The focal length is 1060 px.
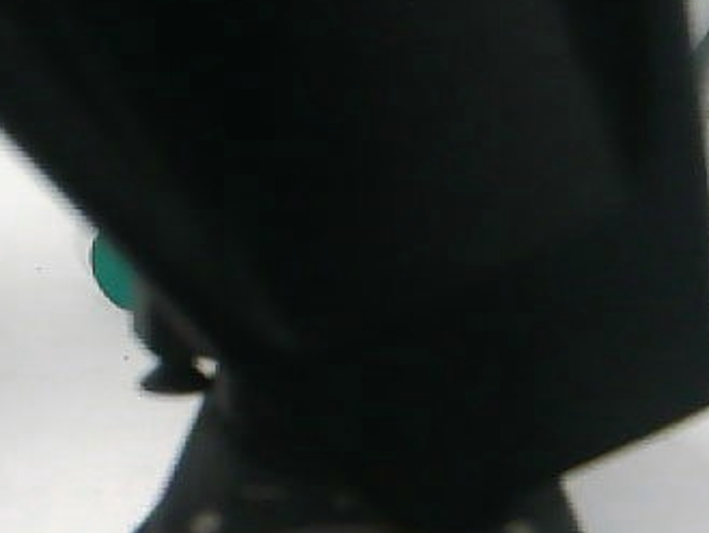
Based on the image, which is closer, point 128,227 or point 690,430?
point 128,227

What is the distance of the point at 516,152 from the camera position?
61 millimetres

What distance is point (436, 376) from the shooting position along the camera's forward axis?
0.234ft

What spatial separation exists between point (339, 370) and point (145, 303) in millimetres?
29

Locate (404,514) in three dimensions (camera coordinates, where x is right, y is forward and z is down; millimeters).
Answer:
(4, 78, 18)

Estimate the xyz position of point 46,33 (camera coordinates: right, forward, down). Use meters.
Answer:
(-0.015, 0.052, -0.011)

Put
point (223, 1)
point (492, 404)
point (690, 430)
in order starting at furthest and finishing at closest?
point (690, 430)
point (492, 404)
point (223, 1)

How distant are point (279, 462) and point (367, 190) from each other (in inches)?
1.12

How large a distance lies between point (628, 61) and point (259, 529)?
0.04 m

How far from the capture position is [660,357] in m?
0.07

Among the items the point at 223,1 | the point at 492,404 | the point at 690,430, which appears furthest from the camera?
the point at 690,430

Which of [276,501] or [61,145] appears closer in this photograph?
[61,145]

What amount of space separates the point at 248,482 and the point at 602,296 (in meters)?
0.03

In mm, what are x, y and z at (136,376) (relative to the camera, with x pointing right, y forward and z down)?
(-92, 447, 46)

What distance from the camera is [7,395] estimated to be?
423 mm

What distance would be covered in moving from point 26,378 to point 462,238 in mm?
396

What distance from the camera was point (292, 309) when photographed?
0.07 meters

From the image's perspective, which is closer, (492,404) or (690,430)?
(492,404)

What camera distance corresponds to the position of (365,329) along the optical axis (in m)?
0.07

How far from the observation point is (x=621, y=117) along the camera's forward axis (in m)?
0.06

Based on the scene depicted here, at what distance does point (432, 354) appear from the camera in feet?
0.23

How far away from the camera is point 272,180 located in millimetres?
60

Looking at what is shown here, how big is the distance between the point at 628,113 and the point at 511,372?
20mm
